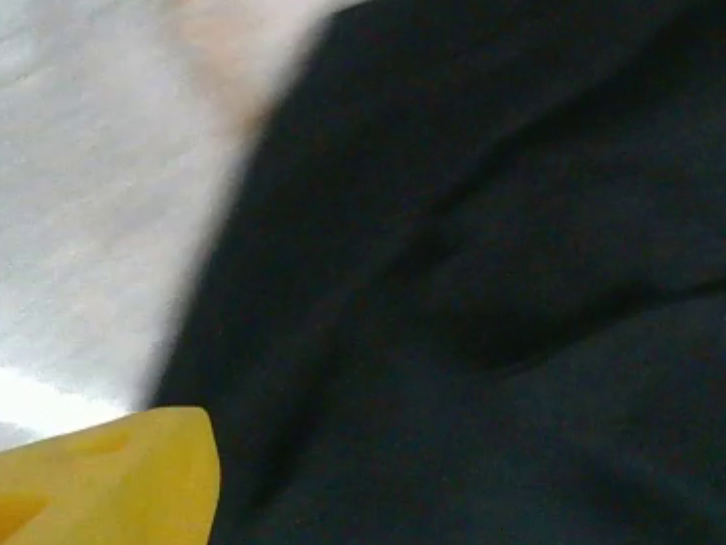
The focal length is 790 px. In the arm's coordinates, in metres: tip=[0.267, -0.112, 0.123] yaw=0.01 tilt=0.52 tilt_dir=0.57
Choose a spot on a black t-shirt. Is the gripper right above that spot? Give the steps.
Black t-shirt: at (687, 178)
Where the gripper would land: (291, 230)
Gap right in the picture ≈ 0.119 m
Gap up in the picture ≈ 0.001 m
Picture right, in the arm's axes = (cos(yaw), sin(yaw)) = (cos(0.01), sin(0.01)) = (1.000, 0.010)
Picture up, in the arm's axes = (-sin(yaw), cos(yaw)) = (-0.010, 1.000)
Move = gap right * picture right + gap up * picture up = 0.119 * (1.000, 0.010) + 0.001 * (-0.010, 1.000) = (0.119, 0.002) m
Target = tip + move = (0.267, -0.112) + (0.119, 0.002) = (0.386, -0.110) m
Length of the move = sqrt(0.119^2 + 0.002^2) = 0.119 m
Lined up (within 0.02 m)? 0.119 >= 0.02, so no
